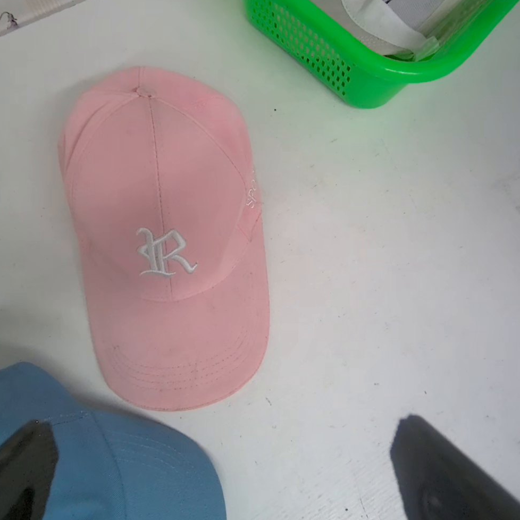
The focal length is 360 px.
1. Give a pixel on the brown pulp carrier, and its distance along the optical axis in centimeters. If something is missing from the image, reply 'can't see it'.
can't see it
